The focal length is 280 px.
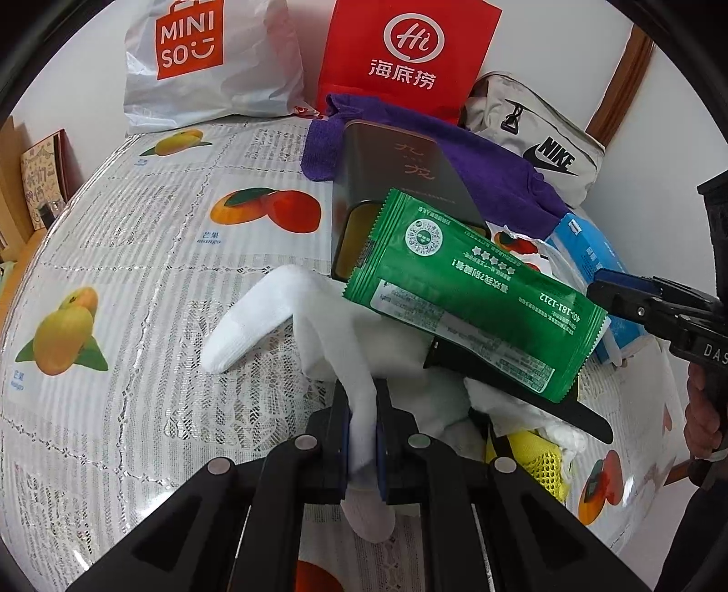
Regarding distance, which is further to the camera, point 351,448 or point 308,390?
point 308,390

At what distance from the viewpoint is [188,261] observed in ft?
0.49

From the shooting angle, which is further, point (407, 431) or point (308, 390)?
point (308, 390)

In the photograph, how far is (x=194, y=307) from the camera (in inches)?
5.29

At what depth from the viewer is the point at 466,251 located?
0.10m

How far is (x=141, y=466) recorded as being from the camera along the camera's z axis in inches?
3.28

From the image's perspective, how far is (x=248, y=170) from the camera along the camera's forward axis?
0.21m

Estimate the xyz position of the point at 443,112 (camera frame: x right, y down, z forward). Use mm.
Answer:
(131, -319, 337)

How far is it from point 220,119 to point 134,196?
0.601 feet

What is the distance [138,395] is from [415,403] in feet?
0.44

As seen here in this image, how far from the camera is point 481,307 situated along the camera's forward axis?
4.30 inches

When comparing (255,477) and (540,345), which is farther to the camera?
(540,345)

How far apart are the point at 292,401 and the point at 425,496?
79 mm

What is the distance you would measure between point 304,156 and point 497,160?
33.9 cm

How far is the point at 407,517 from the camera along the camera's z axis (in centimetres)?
10.3

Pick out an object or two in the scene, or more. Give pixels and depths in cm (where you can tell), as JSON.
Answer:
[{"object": "purple towel", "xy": [492, 169], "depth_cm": 35.0}, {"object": "Nike bag", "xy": [537, 141], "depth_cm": 34.6}, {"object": "white Miniso bag", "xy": [205, 64]}, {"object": "red bag", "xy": [410, 55]}, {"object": "white glove", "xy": [282, 310], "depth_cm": 11.7}, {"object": "dark tin", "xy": [396, 178], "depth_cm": 13.2}]

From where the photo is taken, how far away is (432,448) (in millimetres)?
72

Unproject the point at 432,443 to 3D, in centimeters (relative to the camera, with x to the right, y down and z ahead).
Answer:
(2.2, 3.7, 7.5)
